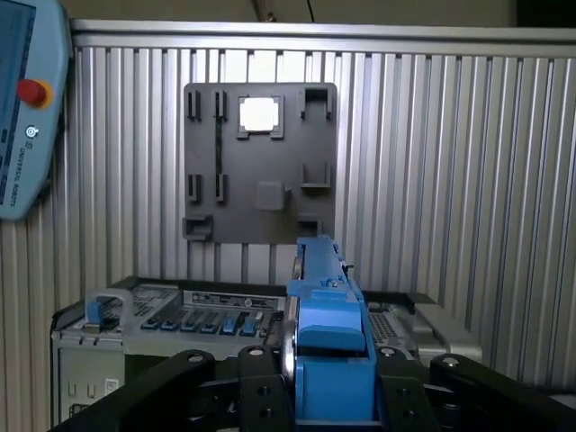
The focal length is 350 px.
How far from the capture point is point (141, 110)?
1.599ft

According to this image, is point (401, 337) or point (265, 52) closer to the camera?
point (401, 337)

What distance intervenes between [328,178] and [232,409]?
0.388 meters

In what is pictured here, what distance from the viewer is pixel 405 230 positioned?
0.485 metres

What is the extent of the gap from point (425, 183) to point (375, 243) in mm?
106

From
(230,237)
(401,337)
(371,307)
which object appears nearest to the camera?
(401,337)

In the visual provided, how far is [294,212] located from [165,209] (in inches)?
7.22

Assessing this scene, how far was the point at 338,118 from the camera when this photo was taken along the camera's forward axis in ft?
1.566

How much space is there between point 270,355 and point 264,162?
39.7 centimetres

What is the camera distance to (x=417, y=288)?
49.1 centimetres

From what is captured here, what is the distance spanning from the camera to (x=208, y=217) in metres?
0.468

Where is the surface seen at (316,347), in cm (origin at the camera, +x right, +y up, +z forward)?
(0.7, -3.6, 9.9)

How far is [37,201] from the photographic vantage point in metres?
0.503

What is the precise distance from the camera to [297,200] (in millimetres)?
482

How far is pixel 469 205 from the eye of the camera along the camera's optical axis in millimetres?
478

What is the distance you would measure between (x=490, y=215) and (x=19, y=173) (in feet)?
2.087

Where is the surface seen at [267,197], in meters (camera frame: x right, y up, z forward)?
(-0.021, 0.020, 0.346)

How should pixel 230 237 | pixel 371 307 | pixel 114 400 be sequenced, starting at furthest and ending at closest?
pixel 230 237 > pixel 371 307 > pixel 114 400

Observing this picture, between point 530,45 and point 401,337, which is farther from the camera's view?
point 530,45

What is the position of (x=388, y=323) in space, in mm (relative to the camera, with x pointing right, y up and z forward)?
(113, -121, 402)

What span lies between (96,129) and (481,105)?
531 millimetres

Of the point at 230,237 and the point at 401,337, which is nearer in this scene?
the point at 401,337

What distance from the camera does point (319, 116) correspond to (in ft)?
1.544
